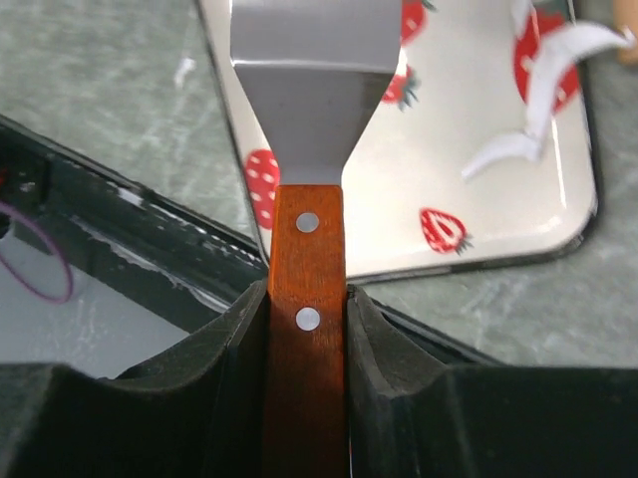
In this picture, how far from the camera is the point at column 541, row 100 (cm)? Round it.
28
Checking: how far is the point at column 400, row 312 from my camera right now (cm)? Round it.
37
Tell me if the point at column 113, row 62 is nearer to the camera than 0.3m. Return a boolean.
False
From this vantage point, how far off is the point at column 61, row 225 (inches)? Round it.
20
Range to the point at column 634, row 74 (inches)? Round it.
11
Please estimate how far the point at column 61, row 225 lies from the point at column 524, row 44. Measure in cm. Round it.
50
